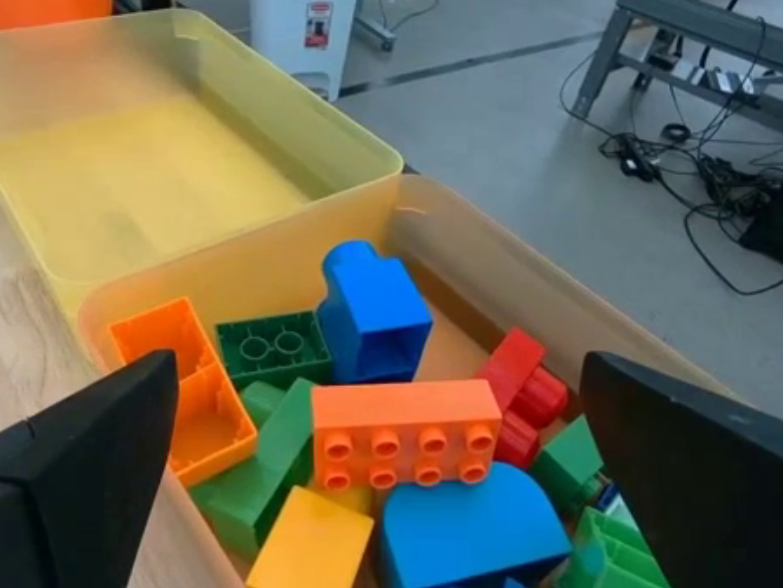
<question>A puck slides from the yellow tray located at [156, 143] horizontally toward the right border of the image. Will it go over the image's central vertical line?</question>
<answer>yes</answer>
<question>Would taping a card over the left half of the image leave the green plastic building brick located at [565, 468] mostly uncovered?</question>
<answer>yes</answer>
<question>If this photo were printed as a transparency, would the yellow tray located at [156, 143] appear on the left or right when viewed face-down?</question>
<answer>right</answer>
<question>Suppose wrapping paper unrolled sideways across the frame reached the green plastic building brick located at [565, 468] first and the orange brick located at [403, 431] second. Which edge, right or left, did it start at?</question>
<answer>right</answer>
<question>Which of the orange brick located at [403, 431] or the yellow brick located at [311, 557] has the larger y coordinate if y increases upward in the image?</question>
<answer>the orange brick</answer>
